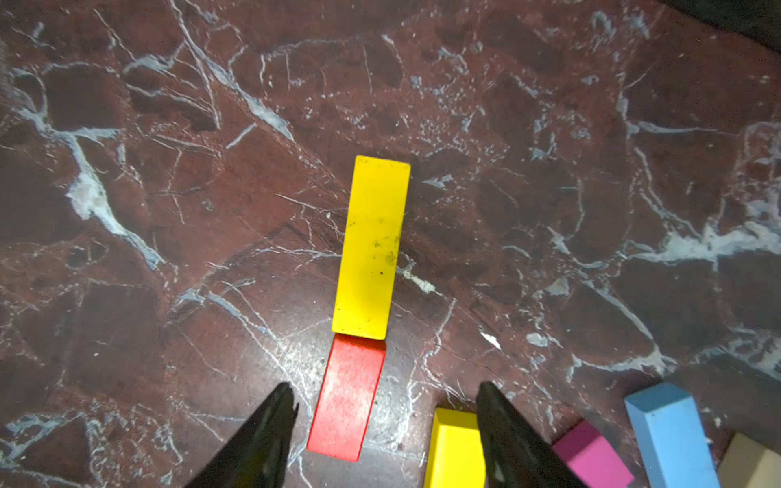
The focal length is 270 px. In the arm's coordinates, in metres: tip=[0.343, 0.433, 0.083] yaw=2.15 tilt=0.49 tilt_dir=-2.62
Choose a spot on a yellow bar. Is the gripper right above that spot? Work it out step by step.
Yellow bar: at (371, 247)
Spot straight below the gripper: (382, 342)
Gap right in the image ≈ -0.006 m
Gap up in the image ≈ 0.048 m
Image right, in the arm's axes = (cos(yaw), sin(yaw)) = (cos(2.15), sin(2.15)) = (-0.547, 0.837)
Image up, in the arm's axes = (-sin(yaw), cos(yaw)) = (-0.837, -0.547)
Move = gap right × image right + gap up × image up = -0.006 × (-0.547, 0.837) + 0.048 × (-0.837, -0.547) = (-0.037, -0.031) m
Goal = tip + move = (0.343, 0.433) + (-0.037, -0.031) = (0.306, 0.402) m
Distance to move = √((-0.037)² + (-0.031)²) = 0.048 m
Lined up (within 0.02 m)? 0.048 ≥ 0.02, so no
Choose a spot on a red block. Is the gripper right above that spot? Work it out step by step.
Red block: at (346, 401)
Spot straight below the gripper: (382, 342)
Gap right in the image ≈ -0.019 m
Gap up in the image ≈ -0.031 m
Image right, in the arm's axes = (cos(yaw), sin(yaw)) = (cos(2.15), sin(2.15)) = (-0.547, 0.837)
Image up, in the arm's axes = (-sin(yaw), cos(yaw)) = (-0.837, -0.547)
Move = gap right × image right + gap up × image up = -0.019 × (-0.547, 0.837) + (-0.031) × (-0.837, -0.547) = (0.036, 0.001) m
Goal = tip + move = (0.343, 0.433) + (0.036, 0.001) = (0.379, 0.434) m
Distance to move = √(0.036² + 0.001²) = 0.036 m
Lined up (within 0.02 m)? 0.036 ≥ 0.02, so no
